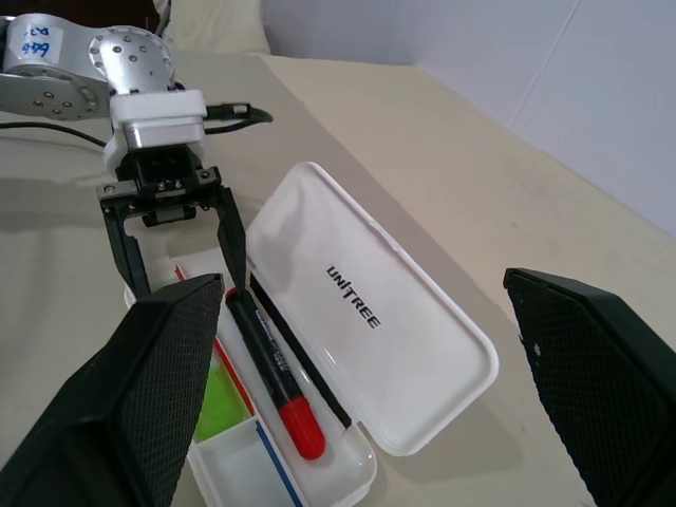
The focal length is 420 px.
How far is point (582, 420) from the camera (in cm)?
7.1
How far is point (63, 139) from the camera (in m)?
0.41
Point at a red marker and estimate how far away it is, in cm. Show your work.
Pixel: (287, 396)
Opposite edges: (233, 288), (317, 456)
Span in the image = √((317 − 233)² + (456 − 288)²) = 188 px
True span ≈ 12.3 cm
Depth = focal length × true span / span in the image = 420 × 12.3 / 188 = 27.5 cm
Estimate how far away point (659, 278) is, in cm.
46.7
